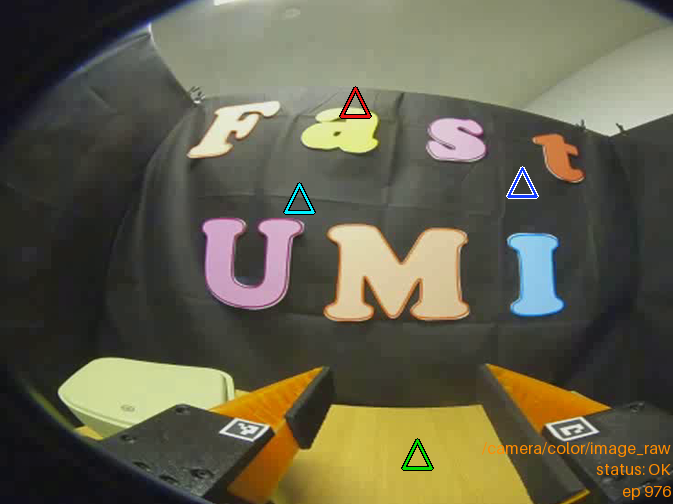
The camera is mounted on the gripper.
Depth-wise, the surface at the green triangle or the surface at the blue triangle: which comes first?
The surface at the green triangle
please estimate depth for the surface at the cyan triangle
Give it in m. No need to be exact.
About 0.75 m
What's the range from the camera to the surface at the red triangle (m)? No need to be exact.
About 0.85 m
